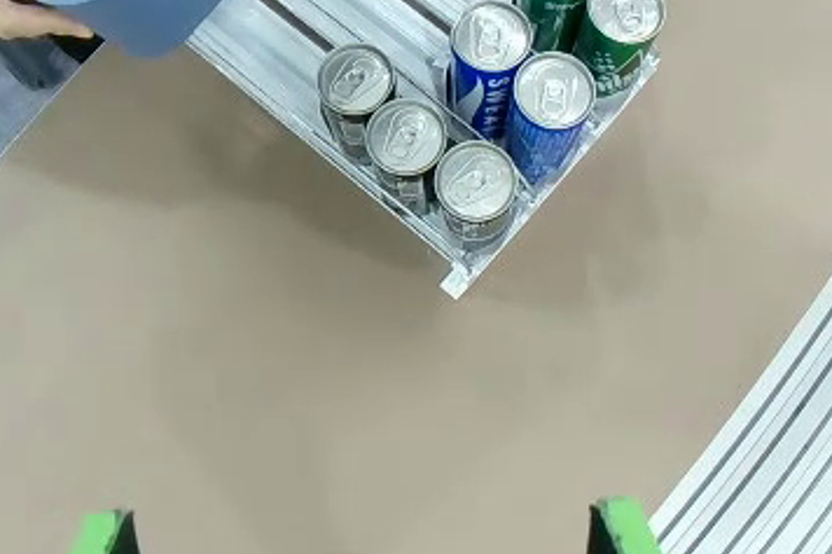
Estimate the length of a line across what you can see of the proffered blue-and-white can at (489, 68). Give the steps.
Physical size: about 4.0 cm
Opposite edges: (451, 57), (511, 75)
Apparent size = sqrt((511 - 451)^2 + (75 - 57)^2) = 63 px
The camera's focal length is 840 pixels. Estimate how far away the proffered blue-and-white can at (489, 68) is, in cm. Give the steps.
Depth = focal length * physical size / apparent size = 840 * 4.0 / 63 = 53.3 cm
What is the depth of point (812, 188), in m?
0.619
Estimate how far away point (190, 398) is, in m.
0.633
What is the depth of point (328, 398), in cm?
62.4
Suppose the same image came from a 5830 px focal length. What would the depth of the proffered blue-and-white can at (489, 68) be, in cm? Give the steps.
Depth = focal length * physical size / apparent size = 5830 * 4.0 / 63 = 370.2 cm
